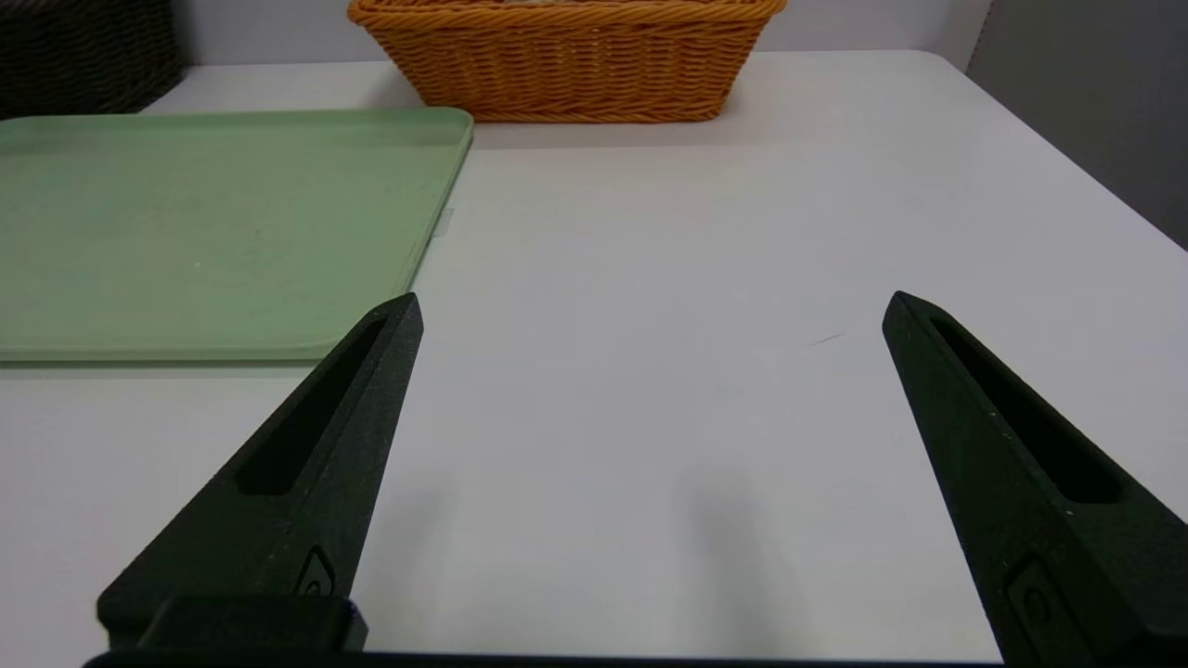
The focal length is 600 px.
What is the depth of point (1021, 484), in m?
0.076
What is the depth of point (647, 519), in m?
0.208
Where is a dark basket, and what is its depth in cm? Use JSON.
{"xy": [88, 49], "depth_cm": 45.6}
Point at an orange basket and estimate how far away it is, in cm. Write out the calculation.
Position in the image: (554, 61)
Endpoints: (394, 61), (744, 61)
Apparent span = 744 - 394 = 350 px
Real span: about 24.3 cm
Distance from the camera = focal length * real span / apparent span = 600 * 24.3 / 350 = 41.7 cm
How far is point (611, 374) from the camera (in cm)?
26.2
